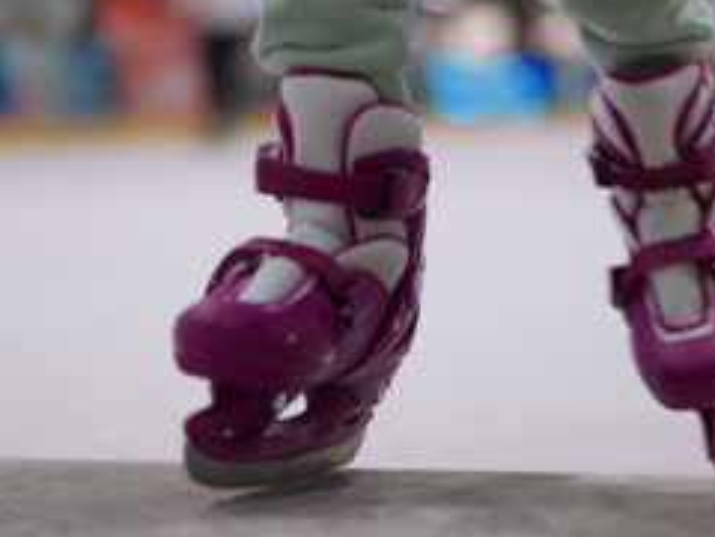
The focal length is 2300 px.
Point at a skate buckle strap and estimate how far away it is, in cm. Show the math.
Position in the image: (347, 186)
Edge pixels: (254, 174), (427, 192)
Size in pixels = √((427 − 254)² + (192 − 174)²) = 174 px
Real size ≈ 10.3 cm
Distance = focal length × real size / size in pixels = 2300 × 10.3 / 174 = 136.1 cm
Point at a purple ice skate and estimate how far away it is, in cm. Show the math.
Position in the image: (311, 290)
Edge pixels: (251, 484), (373, 90)
Size in pixels = √((373 − 251)² + (484 − 90)²) = 412 px
Real size ≈ 23.9 cm
Distance = focal length × real size / size in pixels = 2300 × 23.9 / 412 = 133.4 cm
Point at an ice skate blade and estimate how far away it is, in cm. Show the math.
Position in the image: (269, 469)
Edge pixels: (189, 475), (358, 451)
Size in pixels = √((358 − 189)² + (475 − 451)²) = 171 px
Real size ≈ 9.5 cm
Distance = focal length × real size / size in pixels = 2300 × 9.5 / 171 = 127.8 cm
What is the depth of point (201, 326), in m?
1.27
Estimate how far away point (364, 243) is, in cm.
134.2
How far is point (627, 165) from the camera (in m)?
1.34
